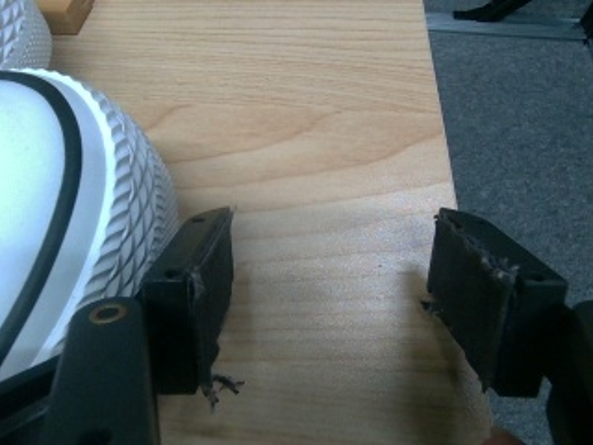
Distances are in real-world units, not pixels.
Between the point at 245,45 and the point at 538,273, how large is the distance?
13.5 centimetres

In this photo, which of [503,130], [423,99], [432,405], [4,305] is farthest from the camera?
[503,130]

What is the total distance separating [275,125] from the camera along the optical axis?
13.8 cm

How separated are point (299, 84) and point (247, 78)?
2.0cm

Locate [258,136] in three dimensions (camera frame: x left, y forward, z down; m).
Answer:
(0.013, 0.136, -0.029)

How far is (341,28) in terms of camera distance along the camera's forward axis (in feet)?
0.54

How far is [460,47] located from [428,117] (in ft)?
3.41

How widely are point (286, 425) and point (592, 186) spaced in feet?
3.09

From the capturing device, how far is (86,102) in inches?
3.34

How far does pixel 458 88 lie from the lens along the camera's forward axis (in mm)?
948

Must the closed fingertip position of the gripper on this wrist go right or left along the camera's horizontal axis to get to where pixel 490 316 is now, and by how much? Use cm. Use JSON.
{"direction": "right", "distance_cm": 2.6}

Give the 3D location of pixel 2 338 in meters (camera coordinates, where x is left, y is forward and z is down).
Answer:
(0.049, 0.065, 0.019)

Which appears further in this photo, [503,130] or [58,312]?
[503,130]

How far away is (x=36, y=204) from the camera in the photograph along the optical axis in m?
0.07

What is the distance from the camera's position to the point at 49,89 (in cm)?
8.3

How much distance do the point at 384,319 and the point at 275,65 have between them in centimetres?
10.2

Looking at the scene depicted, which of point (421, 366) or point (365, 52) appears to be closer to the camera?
point (421, 366)

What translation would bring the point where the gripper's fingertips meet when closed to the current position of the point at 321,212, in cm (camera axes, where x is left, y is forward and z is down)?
(0.0, 0.9, -0.9)

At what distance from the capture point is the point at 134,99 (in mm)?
145

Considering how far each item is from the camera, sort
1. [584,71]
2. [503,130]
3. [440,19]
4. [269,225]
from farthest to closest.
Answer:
[440,19]
[584,71]
[503,130]
[269,225]

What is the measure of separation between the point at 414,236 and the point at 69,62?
14.4 centimetres

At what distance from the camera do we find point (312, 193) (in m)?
0.12

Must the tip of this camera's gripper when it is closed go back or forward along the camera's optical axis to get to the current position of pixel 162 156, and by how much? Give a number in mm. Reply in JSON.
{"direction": "forward", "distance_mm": 19}

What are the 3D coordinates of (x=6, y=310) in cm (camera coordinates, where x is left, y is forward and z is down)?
(4.9, 6.6, 1.5)

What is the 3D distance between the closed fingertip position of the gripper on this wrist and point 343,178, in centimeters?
2.6

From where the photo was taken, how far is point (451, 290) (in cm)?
8.4

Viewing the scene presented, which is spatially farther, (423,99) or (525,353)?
(423,99)
